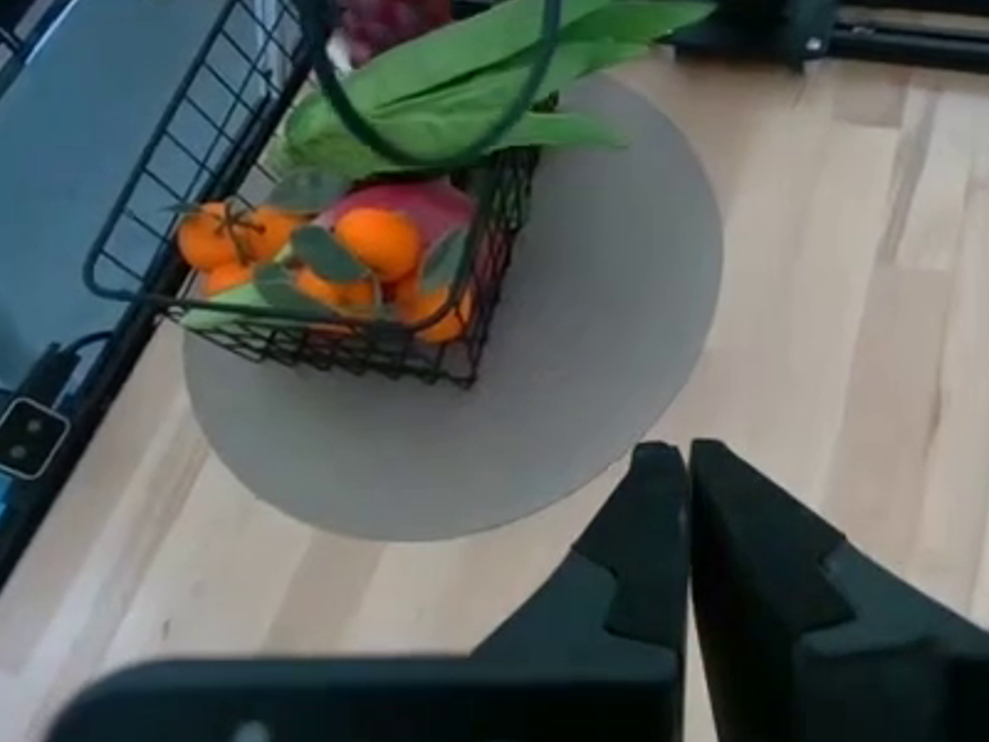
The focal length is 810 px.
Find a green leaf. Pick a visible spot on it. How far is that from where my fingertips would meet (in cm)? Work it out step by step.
Where the fingertips would meet: pixel (683, 488), depth ~ 10.9 cm
Green leaf: pixel (325, 255), depth ~ 40.8 cm
Ahead = object depth - fingertip depth = 40.8 - 10.9 = 29.9 cm
Right of the fingertips ~ -15.3 cm
Down from the fingertips ~ -6.7 cm
Distance = sqrt(ahead**2 + right**2 + down**2) = sqrt(29.9**2 + (-15.3)**2 + (-6.7)**2) = 34.2 cm
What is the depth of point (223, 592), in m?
0.470
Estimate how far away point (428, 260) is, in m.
0.425
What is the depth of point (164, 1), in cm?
213.8
